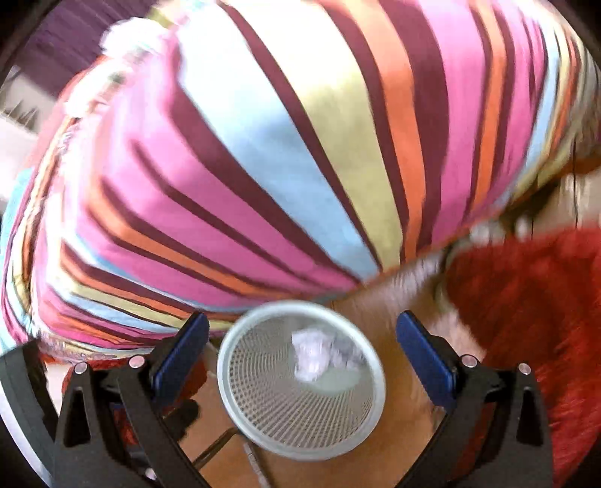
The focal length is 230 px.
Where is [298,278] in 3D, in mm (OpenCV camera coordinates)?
(-5, 29, 218)

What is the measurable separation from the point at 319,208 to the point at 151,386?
4.95 inches

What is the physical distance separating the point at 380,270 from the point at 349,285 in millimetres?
46

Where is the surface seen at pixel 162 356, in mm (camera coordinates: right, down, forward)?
(-51, 40, 65)

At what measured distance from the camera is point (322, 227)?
15.7cm

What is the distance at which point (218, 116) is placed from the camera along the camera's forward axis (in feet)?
0.26

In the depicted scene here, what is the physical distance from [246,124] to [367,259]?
0.18 metres

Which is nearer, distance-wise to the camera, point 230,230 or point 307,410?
point 230,230

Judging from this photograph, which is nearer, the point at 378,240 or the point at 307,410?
the point at 378,240

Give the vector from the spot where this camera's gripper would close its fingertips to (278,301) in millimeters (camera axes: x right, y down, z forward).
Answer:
(-32, 29, 145)

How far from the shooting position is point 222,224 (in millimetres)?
128

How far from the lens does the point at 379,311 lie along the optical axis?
0.46m

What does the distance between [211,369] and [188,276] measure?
46.8cm

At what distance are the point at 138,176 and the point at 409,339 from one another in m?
0.15

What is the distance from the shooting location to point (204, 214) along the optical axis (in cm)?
11.8

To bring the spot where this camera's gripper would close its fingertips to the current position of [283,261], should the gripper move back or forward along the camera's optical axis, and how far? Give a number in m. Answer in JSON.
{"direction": "forward", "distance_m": 0.054}

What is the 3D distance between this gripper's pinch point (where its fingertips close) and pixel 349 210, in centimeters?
7.0

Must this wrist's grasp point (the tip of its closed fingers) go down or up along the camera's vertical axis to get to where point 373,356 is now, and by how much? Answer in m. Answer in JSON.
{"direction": "down", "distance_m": 0.093}

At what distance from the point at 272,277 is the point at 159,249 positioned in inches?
3.95

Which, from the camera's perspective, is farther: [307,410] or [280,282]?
[307,410]

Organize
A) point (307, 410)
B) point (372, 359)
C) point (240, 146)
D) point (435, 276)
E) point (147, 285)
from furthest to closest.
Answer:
1. point (435, 276)
2. point (307, 410)
3. point (372, 359)
4. point (147, 285)
5. point (240, 146)

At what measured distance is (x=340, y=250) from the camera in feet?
0.62

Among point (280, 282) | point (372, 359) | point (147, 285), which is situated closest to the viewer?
point (147, 285)

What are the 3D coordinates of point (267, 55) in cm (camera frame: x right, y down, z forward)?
(-1.4, -7.5, 6.6)

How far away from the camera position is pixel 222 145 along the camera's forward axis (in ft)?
0.29

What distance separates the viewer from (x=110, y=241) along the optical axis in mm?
112

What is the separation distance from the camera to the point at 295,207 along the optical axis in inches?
5.26
